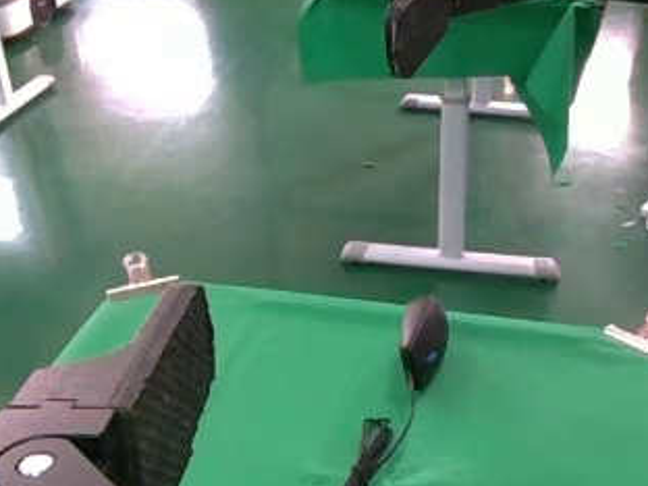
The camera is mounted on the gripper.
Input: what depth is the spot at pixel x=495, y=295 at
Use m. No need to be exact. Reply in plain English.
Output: Roughly 2.1 meters from the viewpoint.
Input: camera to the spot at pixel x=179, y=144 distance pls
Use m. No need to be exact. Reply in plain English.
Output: Close to 3.0 meters.
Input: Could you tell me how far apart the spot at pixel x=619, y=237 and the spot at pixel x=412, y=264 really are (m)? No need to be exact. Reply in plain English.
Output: About 0.5 meters apart.
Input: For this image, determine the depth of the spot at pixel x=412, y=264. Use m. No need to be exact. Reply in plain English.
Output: The spot at pixel x=412, y=264 sits about 2.3 meters away.
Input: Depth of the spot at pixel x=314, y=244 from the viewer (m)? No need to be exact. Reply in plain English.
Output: It's about 2.4 meters away.
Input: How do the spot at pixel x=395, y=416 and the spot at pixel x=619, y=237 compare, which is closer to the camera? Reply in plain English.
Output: The closer one is the spot at pixel x=395, y=416.
